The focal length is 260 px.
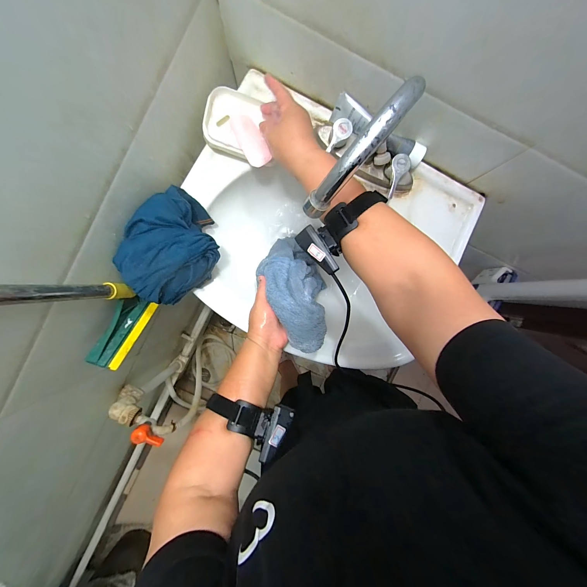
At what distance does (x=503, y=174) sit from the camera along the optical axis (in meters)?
0.38

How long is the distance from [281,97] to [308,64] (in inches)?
3.27

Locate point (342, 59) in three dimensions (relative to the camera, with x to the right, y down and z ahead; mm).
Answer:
(62, -294, 322)

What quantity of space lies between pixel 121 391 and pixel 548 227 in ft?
3.19

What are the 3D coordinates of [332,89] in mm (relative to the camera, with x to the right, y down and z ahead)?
(56, -299, 375)

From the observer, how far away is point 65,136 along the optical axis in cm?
23.9

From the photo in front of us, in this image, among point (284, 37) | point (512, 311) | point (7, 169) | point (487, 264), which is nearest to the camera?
point (7, 169)

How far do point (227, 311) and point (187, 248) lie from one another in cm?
13.9

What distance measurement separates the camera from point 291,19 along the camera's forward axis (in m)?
0.30

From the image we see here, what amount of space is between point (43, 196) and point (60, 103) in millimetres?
84

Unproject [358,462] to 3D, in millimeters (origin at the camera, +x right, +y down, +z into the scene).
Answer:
(72, 186, 281)

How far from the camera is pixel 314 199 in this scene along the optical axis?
0.800 feet

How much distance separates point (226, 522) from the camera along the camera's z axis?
0.814ft

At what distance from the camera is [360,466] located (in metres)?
0.28

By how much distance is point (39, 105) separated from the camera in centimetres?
21.4

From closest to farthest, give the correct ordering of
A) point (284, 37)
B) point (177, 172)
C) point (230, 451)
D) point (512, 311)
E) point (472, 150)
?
point (230, 451)
point (284, 37)
point (472, 150)
point (177, 172)
point (512, 311)

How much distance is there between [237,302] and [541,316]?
0.94 meters

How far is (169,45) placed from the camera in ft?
0.94

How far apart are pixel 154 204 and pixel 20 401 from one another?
12.29 inches

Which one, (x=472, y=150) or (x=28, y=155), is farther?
(x=472, y=150)

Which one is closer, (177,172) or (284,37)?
(284,37)

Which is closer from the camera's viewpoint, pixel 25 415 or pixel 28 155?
pixel 28 155

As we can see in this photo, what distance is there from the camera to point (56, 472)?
0.49 m
